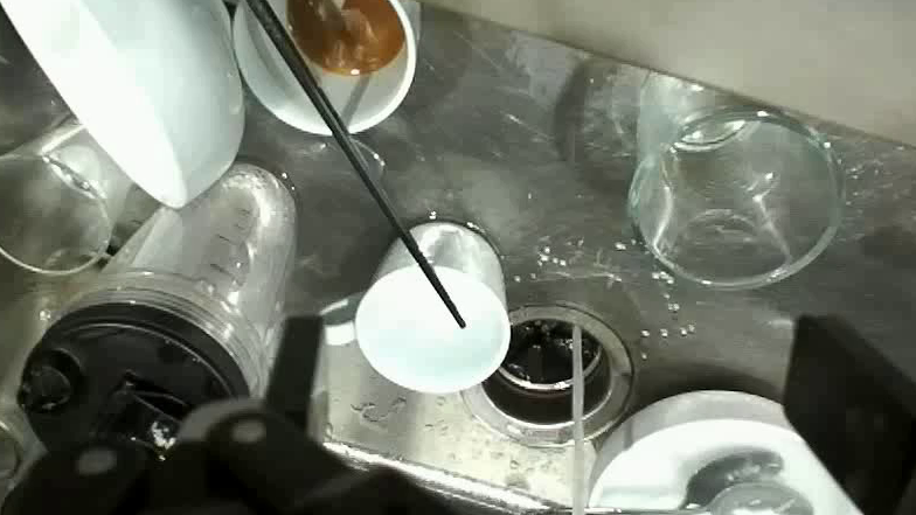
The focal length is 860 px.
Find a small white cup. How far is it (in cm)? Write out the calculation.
Position in the image: (430, 355)
Endpoints: (402, 385), (482, 236)
Size in the image = √((482 − 402)² + (385 − 236)²) = 169 px
True size ≈ 10.1 cm
Distance = focal length × true size ÷ size in the image = 860 × 10.1 ÷ 169 = 51.4 cm
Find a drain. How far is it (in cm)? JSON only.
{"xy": [519, 402], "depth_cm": 60.9}
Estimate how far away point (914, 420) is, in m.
0.126
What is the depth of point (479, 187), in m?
0.514
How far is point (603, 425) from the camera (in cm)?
59.3
